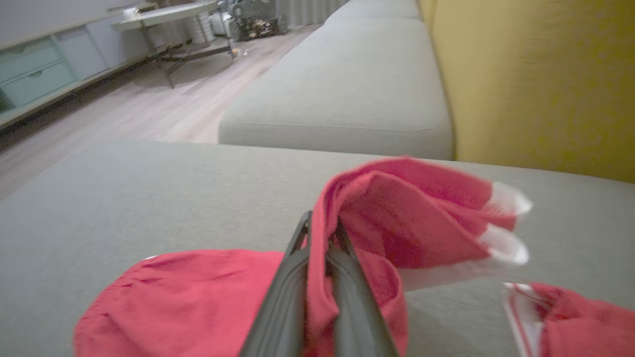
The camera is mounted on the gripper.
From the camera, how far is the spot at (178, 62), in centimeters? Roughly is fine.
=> 213 cm
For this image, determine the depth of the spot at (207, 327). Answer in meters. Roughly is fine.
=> 0.18 m
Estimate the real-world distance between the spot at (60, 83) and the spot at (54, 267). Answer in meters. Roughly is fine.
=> 2.21 m
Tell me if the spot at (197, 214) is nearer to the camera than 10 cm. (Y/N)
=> N
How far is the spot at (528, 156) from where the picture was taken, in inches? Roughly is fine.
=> 16 in
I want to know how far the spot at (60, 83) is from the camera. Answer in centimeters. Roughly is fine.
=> 161 cm
